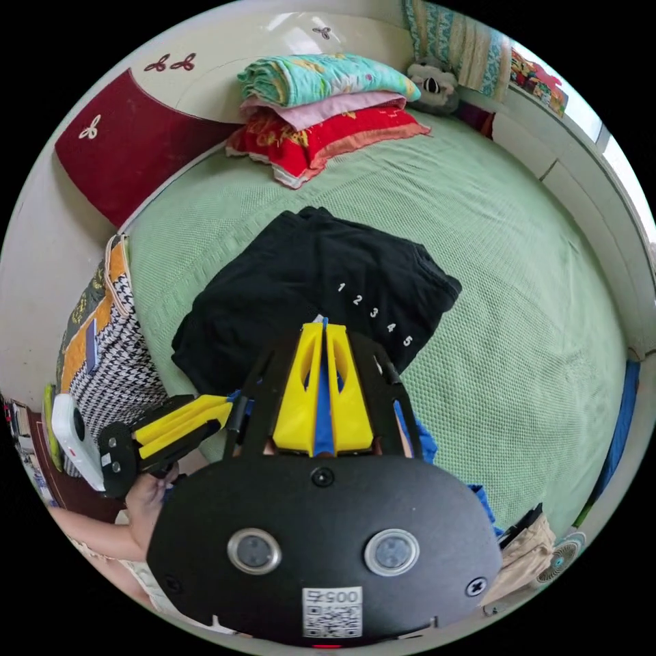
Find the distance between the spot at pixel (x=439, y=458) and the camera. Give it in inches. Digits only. 9.5
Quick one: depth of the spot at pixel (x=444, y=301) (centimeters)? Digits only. 22.3
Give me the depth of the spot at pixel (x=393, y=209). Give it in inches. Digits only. 14.0
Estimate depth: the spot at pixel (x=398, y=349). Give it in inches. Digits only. 9.3
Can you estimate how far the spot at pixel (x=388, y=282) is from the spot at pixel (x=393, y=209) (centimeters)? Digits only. 23.7
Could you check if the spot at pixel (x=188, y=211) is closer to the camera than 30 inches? yes
